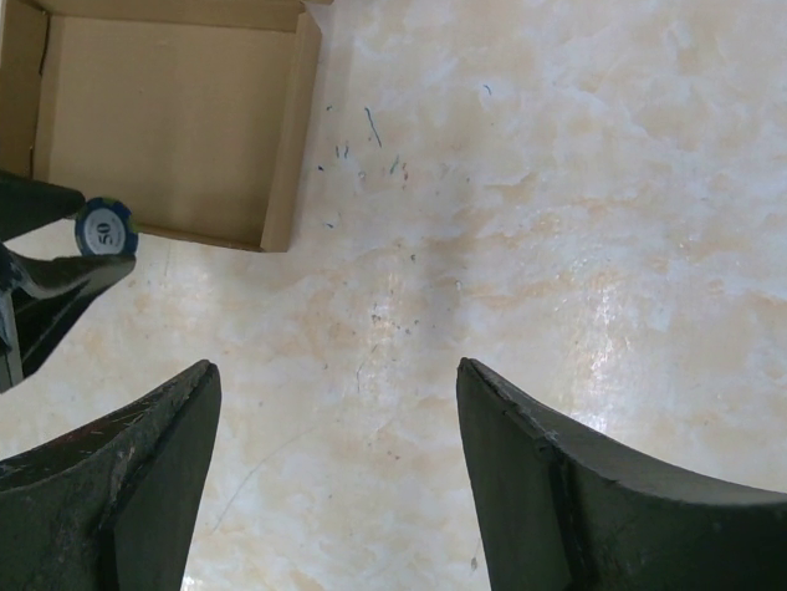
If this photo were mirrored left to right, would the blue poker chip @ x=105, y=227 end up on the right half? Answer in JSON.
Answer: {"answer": "yes"}
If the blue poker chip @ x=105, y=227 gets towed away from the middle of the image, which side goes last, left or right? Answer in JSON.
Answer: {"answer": "right"}
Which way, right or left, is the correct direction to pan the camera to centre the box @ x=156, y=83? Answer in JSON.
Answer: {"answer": "left"}
